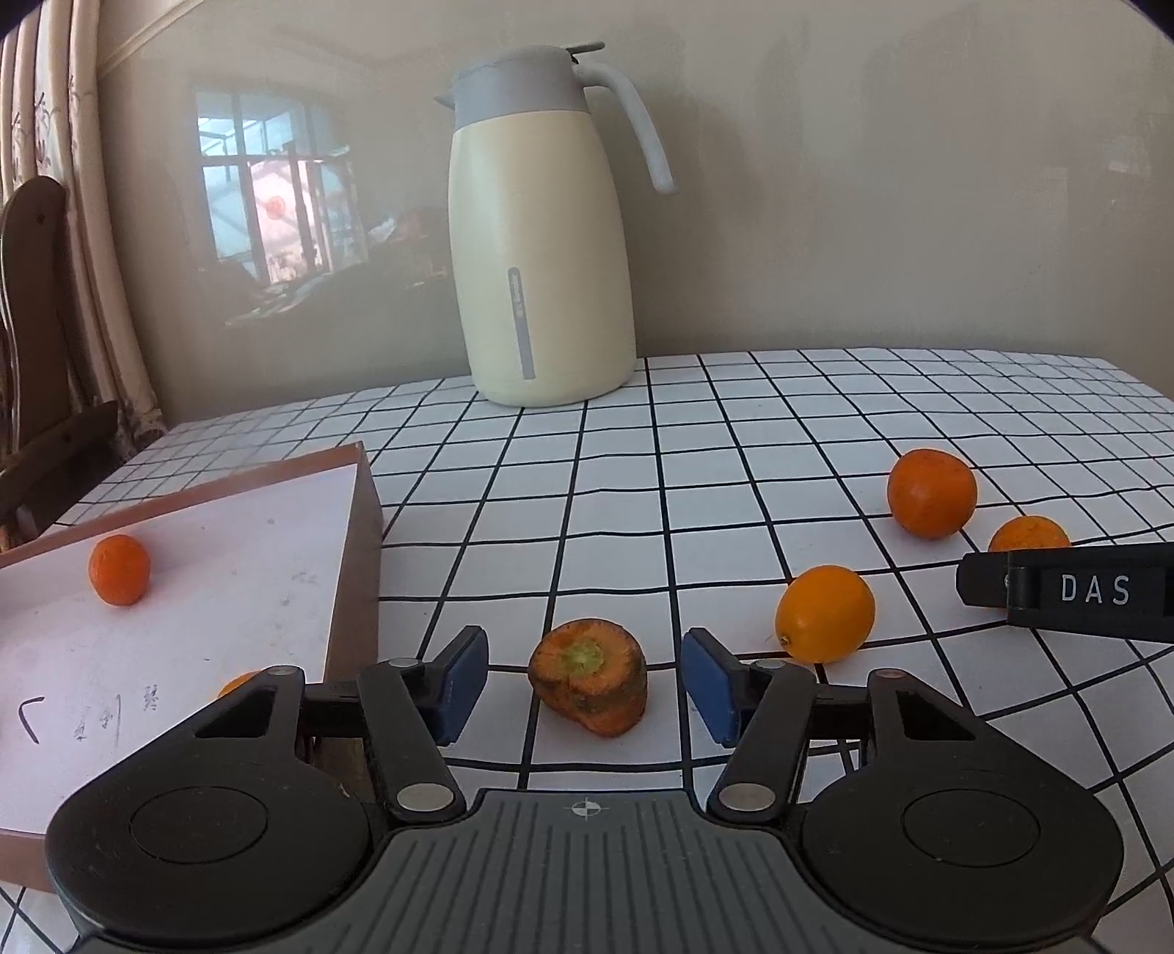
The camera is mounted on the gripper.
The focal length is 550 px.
From the image, the width of the carrot stub is estimated at 4 centimeters.
